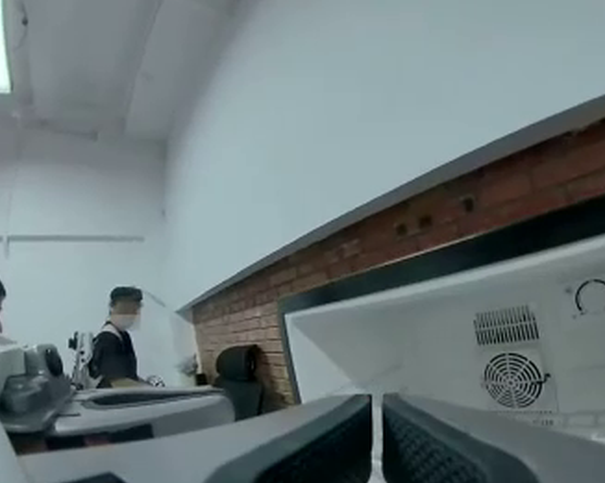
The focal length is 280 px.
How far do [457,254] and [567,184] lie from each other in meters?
0.44

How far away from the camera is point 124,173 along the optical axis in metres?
2.61

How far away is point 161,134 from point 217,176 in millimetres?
1777

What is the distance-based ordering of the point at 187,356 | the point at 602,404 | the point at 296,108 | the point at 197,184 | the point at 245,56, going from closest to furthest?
the point at 602,404
the point at 296,108
the point at 245,56
the point at 197,184
the point at 187,356

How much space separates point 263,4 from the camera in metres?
1.17

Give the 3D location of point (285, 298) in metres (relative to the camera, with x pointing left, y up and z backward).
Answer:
(0.022, -0.070, -0.344)

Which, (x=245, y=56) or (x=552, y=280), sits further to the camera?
(x=245, y=56)

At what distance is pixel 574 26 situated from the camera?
0.24 meters

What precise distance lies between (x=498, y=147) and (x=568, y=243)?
0.38 meters

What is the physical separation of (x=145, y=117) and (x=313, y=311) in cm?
287.9

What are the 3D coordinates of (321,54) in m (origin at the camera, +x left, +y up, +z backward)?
(-0.032, 0.565, -0.773)

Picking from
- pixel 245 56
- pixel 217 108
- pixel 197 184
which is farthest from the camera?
pixel 197 184

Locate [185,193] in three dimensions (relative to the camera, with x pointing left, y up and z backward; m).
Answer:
(0.829, 0.338, -1.995)

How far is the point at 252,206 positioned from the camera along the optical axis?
3.574 feet

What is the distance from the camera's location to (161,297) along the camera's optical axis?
99.49 inches

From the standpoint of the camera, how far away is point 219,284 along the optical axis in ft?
4.63

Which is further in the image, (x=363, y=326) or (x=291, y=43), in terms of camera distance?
(x=291, y=43)

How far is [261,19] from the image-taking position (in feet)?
3.83

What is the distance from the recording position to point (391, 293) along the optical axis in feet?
0.67

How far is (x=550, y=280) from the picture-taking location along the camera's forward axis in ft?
0.79

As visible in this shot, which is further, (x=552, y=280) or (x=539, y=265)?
(x=552, y=280)

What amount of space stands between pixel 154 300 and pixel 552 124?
286.9cm

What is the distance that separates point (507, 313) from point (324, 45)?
86.1 centimetres
